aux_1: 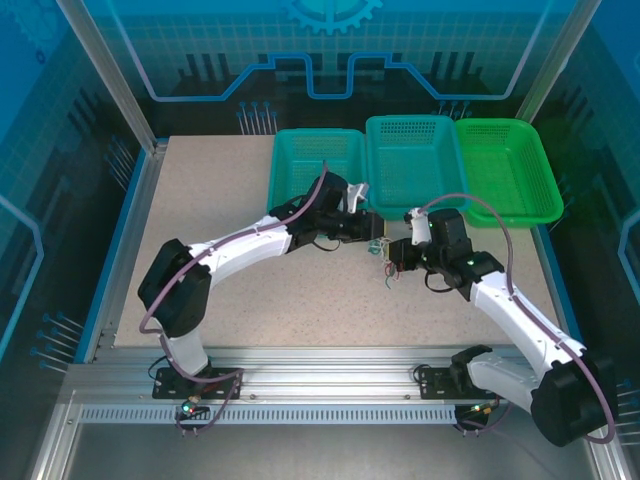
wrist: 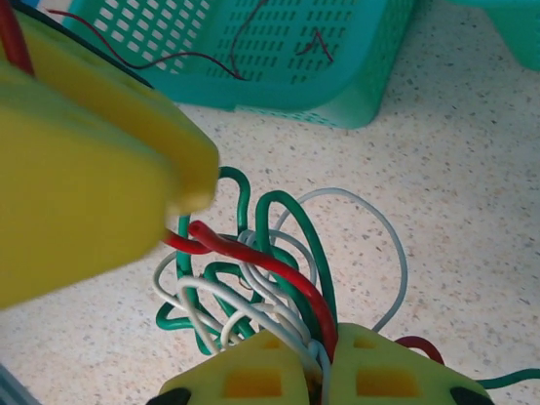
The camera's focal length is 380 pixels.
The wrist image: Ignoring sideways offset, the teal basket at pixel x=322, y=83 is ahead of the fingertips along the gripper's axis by 10 cm.
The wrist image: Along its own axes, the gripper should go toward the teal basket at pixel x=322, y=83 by 0 cm right and 5 cm up.
